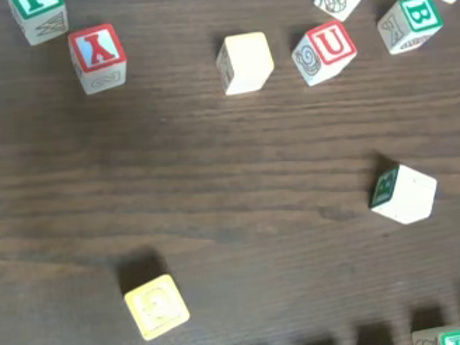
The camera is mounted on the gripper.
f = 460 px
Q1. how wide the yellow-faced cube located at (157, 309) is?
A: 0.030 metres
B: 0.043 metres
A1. A: 0.030 metres

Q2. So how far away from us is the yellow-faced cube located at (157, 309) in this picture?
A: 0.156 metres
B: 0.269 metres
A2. B: 0.269 metres

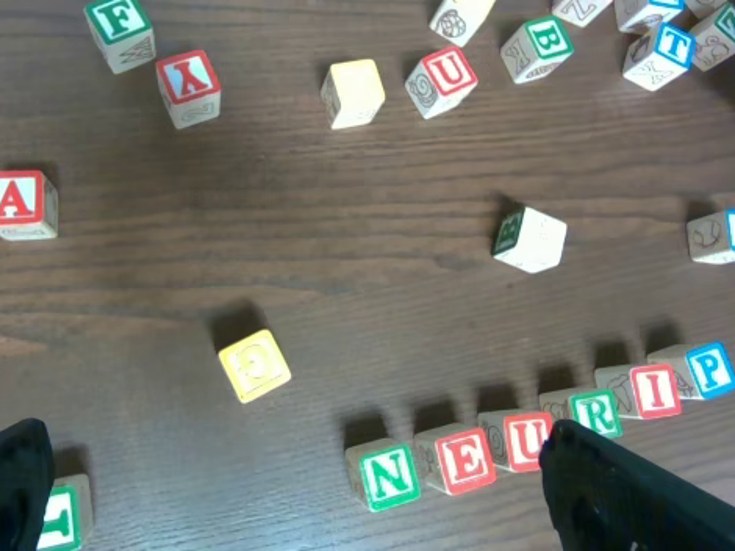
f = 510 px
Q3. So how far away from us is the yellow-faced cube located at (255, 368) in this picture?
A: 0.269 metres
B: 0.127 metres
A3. A: 0.269 metres

